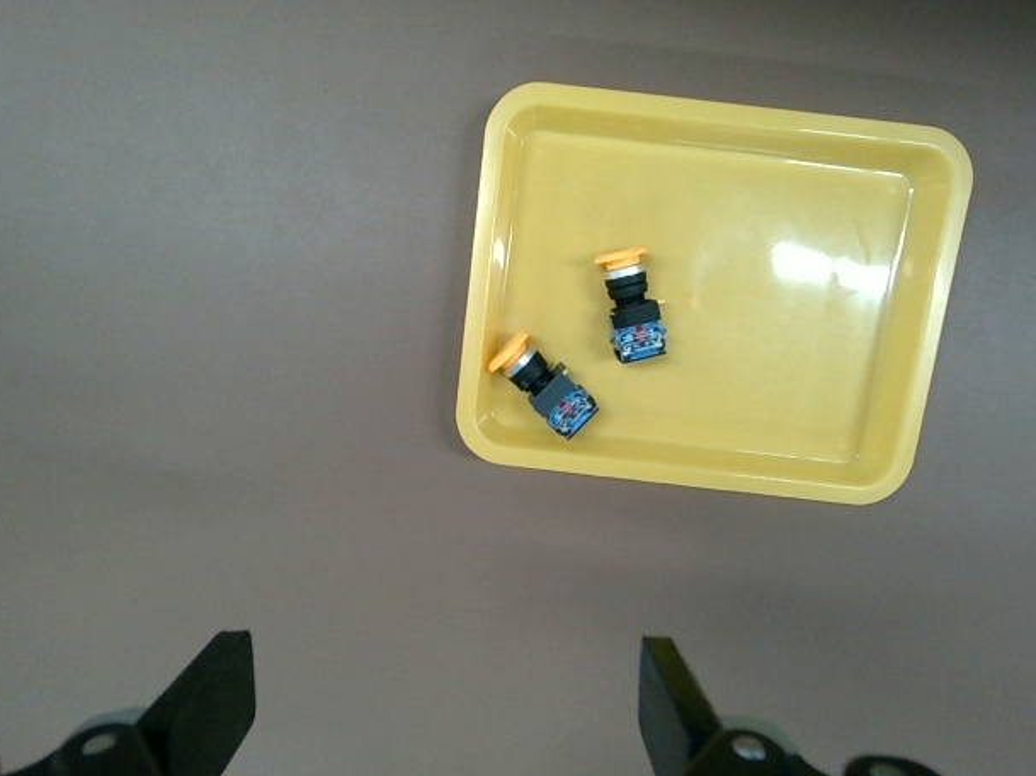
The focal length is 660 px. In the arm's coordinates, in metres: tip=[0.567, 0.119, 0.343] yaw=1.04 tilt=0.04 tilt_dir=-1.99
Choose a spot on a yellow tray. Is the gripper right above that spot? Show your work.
Yellow tray: pixel (800, 233)
Going straight down, the gripper lands at: (494, 440)
Gap right in the picture ≈ 0.223 m
Gap up in the picture ≈ 0.148 m
Picture right, in the arm's axes = (cos(yaw), sin(yaw)) = (cos(1.04), sin(1.04)) = (0.506, 0.862)
Picture up, in the arm's axes = (-sin(yaw), cos(yaw)) = (-0.862, 0.506)
Move = gap right × picture right + gap up × picture up = 0.223 × (0.506, 0.862) + 0.148 × (-0.862, 0.506) = (-0.015, 0.267) m
Goal = tip + move = (0.567, 0.119) + (-0.015, 0.267) = (0.552, 0.386) m
Distance to move = √((-0.015)² + 0.267²) = 0.267 m
Lined up (within 0.02 m)? 0.267 ≥ 0.02, so no
